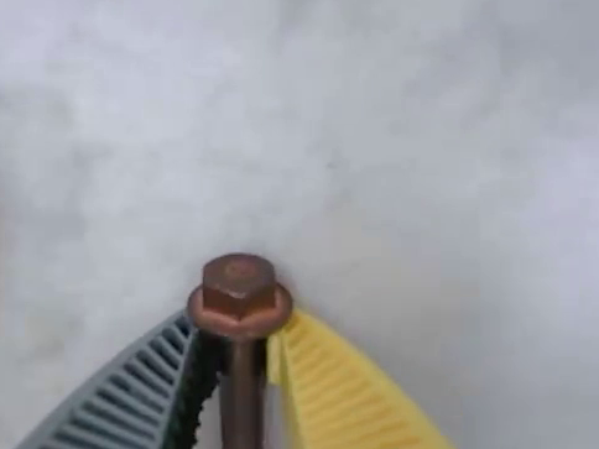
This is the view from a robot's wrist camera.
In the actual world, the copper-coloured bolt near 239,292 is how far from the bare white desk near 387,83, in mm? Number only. 50
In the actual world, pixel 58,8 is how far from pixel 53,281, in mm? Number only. 60
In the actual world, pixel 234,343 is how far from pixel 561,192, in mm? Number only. 74
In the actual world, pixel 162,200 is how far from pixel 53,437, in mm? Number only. 52
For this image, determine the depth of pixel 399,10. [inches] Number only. 4.2
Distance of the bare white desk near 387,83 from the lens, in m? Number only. 0.111
